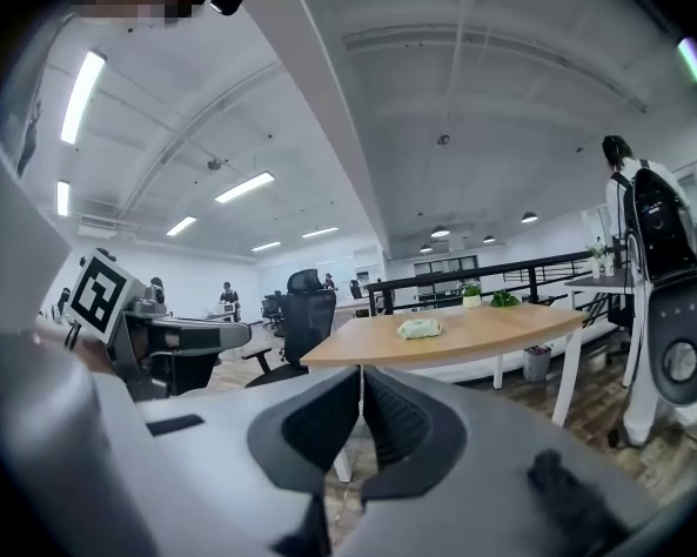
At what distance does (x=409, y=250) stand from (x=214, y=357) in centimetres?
756.8

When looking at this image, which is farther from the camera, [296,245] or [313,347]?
[296,245]

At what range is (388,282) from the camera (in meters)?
1.524

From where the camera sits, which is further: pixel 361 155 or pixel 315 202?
pixel 315 202

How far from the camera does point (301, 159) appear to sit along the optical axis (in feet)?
10.414

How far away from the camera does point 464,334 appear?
607 mm

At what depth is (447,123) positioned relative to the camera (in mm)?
2149

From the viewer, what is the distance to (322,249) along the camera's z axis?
6117 mm

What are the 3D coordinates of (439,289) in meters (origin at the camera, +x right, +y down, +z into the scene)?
(3.697, 0.461, 6.722)

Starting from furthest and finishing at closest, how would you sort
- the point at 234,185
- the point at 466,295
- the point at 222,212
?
the point at 222,212
the point at 234,185
the point at 466,295

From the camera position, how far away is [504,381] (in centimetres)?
102.1

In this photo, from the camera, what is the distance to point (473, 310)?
3.105 ft

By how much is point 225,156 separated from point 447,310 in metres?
4.269

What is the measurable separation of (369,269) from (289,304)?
4509 mm

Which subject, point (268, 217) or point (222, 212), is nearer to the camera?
point (222, 212)

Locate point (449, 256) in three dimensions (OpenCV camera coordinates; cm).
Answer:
(408.5, -89.2, 651.7)

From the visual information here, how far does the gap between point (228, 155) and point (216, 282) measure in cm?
412.1

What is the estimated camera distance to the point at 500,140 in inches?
87.62

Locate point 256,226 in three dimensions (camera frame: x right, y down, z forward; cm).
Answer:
(-311.3, -175.9, 558.0)

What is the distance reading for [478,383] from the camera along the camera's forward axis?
3.654ft

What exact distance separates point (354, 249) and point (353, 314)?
2.980 metres

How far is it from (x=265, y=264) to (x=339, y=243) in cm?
291.0

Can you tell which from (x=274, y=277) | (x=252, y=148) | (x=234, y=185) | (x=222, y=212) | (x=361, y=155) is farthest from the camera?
(x=274, y=277)
